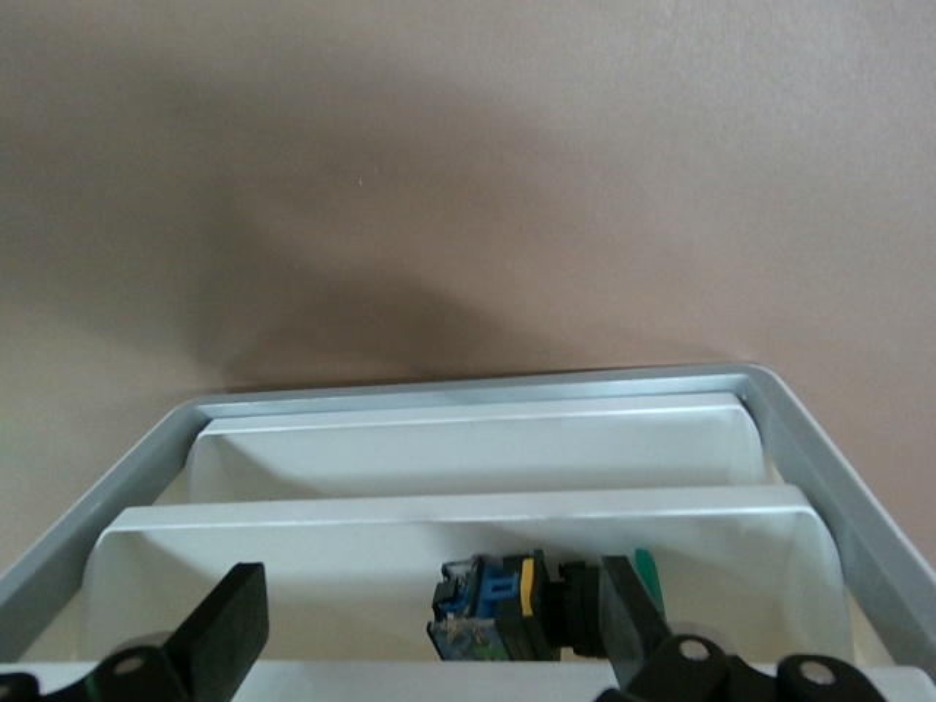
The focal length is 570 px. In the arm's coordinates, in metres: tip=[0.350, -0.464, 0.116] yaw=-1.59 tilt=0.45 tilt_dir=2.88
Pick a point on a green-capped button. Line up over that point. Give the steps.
Green-capped button: at (527, 604)
Going straight down, the gripper lands at: (437, 571)
Error right in the picture ≈ 0.026 m
Error up in the picture ≈ -0.021 m
Picture right, in the arm's axes = (cos(yaw), sin(yaw)) = (cos(-1.59), sin(-1.59)) = (-0.019, -1.000)
Picture up, in the arm's axes = (-sin(yaw), cos(yaw)) = (1.000, -0.019)
Move = error right × picture right + error up × picture up = 0.026 × (-0.019, -1.000) + (-0.021) × (1.000, -0.019) = (-0.021, -0.026) m
Target = tip + move = (0.350, -0.464) + (-0.021, -0.026) = (0.329, -0.490) m
Distance to move = √((-0.021)² + (-0.026)²) = 0.033 m
Lined up already (within 0.02 m)? 0.033 ≥ 0.02, so no
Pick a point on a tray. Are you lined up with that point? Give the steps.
Tray: at (439, 524)
Going straight down, the gripper lands at: (437, 571)
Error right in the picture ≈ -0.004 m
Error up in the picture ≈ -0.011 m (as if seen from straight overhead; perspective puts the point's pixel above the landing spot)
Picture right, in the arm's axes = (cos(yaw), sin(yaw)) = (cos(-1.59), sin(-1.59)) = (-0.019, -1.000)
Picture up, in the arm's axes = (-sin(yaw), cos(yaw)) = (1.000, -0.019)
Move = error right × picture right + error up × picture up = -0.004 × (-0.019, -1.000) + (-0.011) × (1.000, -0.019) = (-0.011, 0.004) m
Target = tip + move = (0.350, -0.464) + (-0.011, 0.004) = (0.339, -0.460) m
Distance to move = √((-0.011)² + 0.004²) = 0.012 m
Lined up (within 0.02 m)? 0.012 < 0.02, so yes
